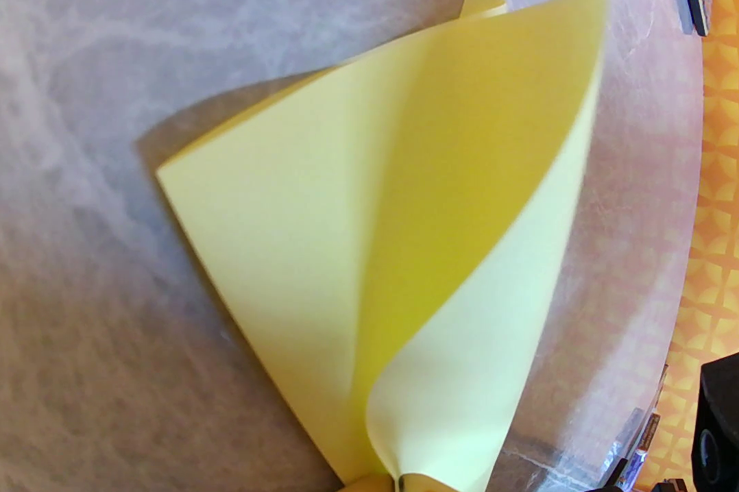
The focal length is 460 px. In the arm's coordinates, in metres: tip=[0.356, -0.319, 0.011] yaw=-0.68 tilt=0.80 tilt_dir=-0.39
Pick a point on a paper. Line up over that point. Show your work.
Paper: at (376, 220)
Going straight down, the gripper lands at: (358, 470)
Offset right in the picture: about 0.000 m
Offset up in the picture: about 0.054 m
Picture right, in the arm's axes = (cos(yaw), sin(yaw)) = (cos(-0.68), sin(-0.68)) = (0.778, -0.629)
Picture up, in the arm's axes = (-sin(yaw), cos(yaw)) = (0.629, 0.778)
Move = offset right * picture right + offset up * picture up = 0.000 * (0.778, -0.629) + 0.054 * (0.629, 0.778) = (0.034, 0.042) m
Goal = tip + move = (0.356, -0.319) + (0.034, 0.042) = (0.390, -0.277) m
Distance to move = sqrt(0.034^2 + 0.042^2) = 0.054 m
Lined up to begin with (within 0.02 m)? 0.054 >= 0.02, so no
